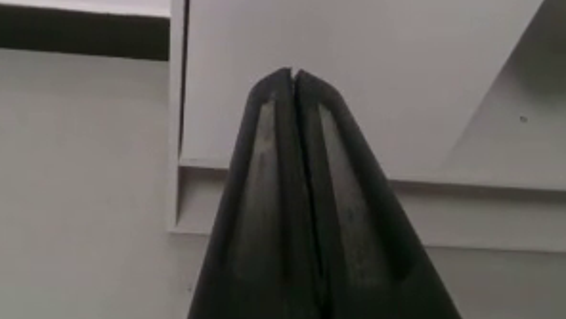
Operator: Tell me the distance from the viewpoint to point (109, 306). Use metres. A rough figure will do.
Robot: roughly 0.53 m
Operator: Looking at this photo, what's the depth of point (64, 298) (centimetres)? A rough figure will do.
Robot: roughly 53 cm
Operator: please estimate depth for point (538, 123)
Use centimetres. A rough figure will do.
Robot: roughly 57 cm
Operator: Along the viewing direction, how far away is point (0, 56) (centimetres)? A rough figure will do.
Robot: roughly 65 cm
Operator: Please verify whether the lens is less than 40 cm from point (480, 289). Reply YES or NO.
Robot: NO
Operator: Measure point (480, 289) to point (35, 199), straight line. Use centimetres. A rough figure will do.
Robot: roughly 43 cm
